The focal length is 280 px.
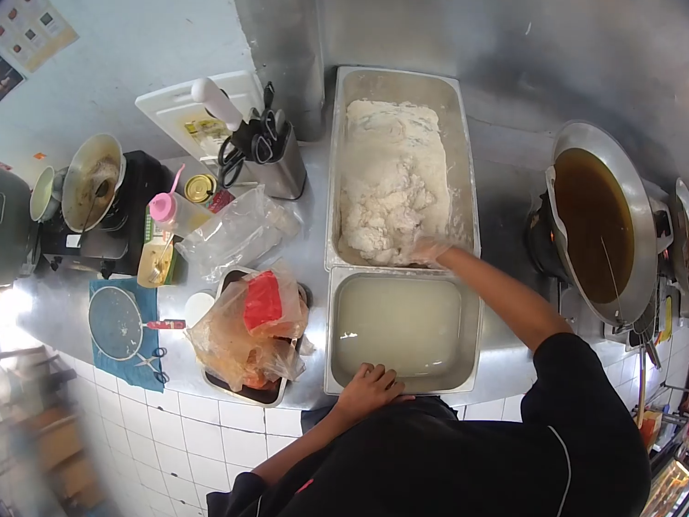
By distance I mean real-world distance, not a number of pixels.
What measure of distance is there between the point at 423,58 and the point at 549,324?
669mm

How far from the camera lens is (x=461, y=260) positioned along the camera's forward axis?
1.561 ft

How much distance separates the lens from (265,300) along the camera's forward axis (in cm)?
50.2

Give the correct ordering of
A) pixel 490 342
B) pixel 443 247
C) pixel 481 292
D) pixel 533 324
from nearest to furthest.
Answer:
pixel 533 324 → pixel 481 292 → pixel 443 247 → pixel 490 342

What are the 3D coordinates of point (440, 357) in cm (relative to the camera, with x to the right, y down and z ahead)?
(22.4, 23.0, 60.2)

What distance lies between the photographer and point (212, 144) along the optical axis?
522 mm

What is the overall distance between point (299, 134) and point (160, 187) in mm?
444

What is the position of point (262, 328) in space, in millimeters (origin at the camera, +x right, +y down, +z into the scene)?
(-142, 122, 466)

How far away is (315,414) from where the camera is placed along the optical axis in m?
0.643

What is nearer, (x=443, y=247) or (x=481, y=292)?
(x=481, y=292)

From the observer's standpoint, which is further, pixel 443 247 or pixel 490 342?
pixel 490 342

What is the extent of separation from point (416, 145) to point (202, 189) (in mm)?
573

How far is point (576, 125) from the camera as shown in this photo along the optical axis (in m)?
0.464

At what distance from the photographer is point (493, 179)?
2.571 ft

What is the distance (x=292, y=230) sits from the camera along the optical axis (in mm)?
688

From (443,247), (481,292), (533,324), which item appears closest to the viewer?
(533,324)

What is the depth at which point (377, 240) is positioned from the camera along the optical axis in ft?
1.942

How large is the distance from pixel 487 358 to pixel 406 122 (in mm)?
696

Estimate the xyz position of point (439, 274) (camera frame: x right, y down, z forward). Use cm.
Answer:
(18.8, 3.3, 53.9)

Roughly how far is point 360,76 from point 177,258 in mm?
697

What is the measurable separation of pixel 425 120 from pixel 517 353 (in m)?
0.715

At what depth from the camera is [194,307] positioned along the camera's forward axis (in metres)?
0.629

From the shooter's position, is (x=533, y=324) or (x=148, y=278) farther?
(x=148, y=278)
